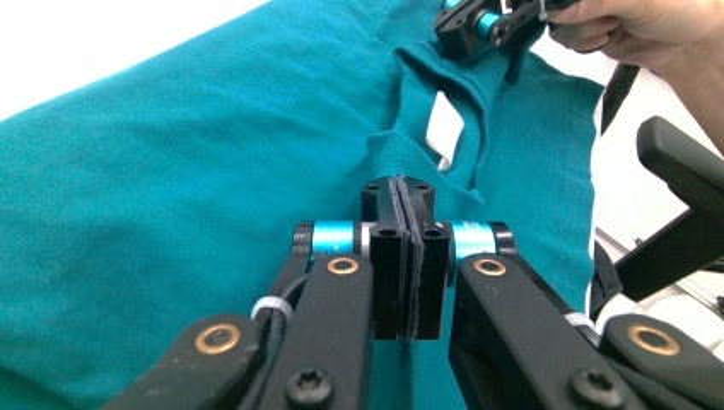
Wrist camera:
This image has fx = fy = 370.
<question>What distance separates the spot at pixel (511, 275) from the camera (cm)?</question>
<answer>about 7.1 cm</answer>
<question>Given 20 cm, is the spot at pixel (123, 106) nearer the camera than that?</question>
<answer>yes</answer>
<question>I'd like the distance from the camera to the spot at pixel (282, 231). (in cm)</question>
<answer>about 14.9 cm</answer>
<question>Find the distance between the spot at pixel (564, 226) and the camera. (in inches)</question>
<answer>about 8.2 in</answer>
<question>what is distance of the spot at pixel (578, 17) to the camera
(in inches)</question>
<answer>about 8.9 in</answer>
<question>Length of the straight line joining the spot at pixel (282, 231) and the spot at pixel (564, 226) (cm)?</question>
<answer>about 15.8 cm</answer>
